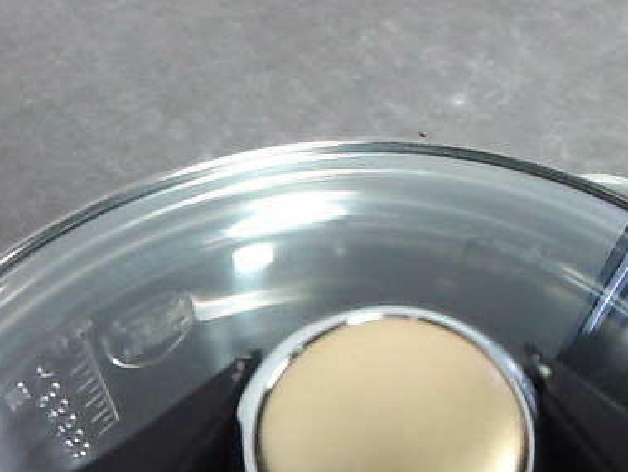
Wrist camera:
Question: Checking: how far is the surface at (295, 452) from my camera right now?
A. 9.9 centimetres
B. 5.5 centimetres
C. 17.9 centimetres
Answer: A

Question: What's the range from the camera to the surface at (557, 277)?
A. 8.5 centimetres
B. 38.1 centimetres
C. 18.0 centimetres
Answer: C

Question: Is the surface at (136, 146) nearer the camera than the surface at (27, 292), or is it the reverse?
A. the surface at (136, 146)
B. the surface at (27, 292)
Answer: B

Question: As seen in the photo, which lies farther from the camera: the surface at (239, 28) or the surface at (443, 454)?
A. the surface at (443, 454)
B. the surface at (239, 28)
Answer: B

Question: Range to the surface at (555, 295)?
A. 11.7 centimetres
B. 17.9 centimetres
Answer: B

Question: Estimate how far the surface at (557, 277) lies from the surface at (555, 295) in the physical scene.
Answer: 0.4 centimetres

